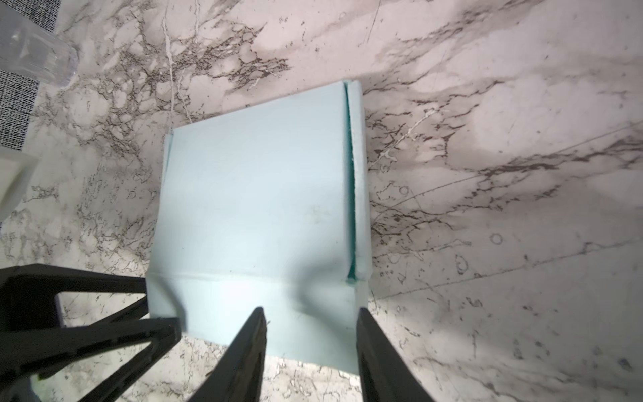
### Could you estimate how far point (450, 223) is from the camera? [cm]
13.3 cm

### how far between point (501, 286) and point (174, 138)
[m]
0.234 m

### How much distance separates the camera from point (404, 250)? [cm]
14.1 cm

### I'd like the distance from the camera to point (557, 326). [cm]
11.0 cm

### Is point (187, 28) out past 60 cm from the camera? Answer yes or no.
no

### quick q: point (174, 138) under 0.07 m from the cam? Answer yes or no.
no

